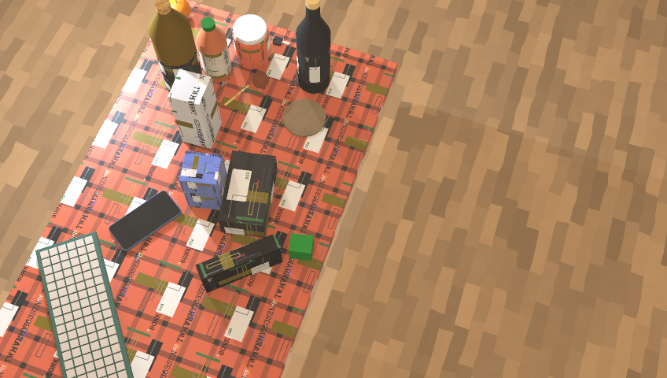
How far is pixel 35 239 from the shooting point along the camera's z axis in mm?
2473

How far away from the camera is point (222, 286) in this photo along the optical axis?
1.614 meters

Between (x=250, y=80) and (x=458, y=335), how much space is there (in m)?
1.059

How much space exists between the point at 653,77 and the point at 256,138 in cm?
169.4

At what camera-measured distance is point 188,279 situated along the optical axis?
5.319 ft

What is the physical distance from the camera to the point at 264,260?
158.4 cm

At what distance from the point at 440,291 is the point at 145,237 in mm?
1090

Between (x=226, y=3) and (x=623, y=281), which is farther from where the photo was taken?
(x=226, y=3)

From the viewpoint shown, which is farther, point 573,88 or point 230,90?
point 573,88

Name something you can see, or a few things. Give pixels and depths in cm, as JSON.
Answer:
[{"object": "keyboard", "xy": [82, 309], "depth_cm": 157.3}, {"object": "block", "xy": [301, 246], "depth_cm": 160.8}]

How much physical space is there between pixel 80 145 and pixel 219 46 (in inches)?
43.47

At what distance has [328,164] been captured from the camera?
1741 millimetres

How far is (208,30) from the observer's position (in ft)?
5.500

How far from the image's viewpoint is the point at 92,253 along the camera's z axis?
1.625 metres

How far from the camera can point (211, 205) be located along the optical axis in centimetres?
167.4

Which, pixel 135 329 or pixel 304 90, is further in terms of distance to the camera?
pixel 304 90

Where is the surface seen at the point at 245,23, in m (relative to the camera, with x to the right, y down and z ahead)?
(-0.204, -0.381, 1.766)

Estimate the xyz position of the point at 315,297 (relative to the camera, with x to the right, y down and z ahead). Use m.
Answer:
(-0.056, 0.339, 2.406)
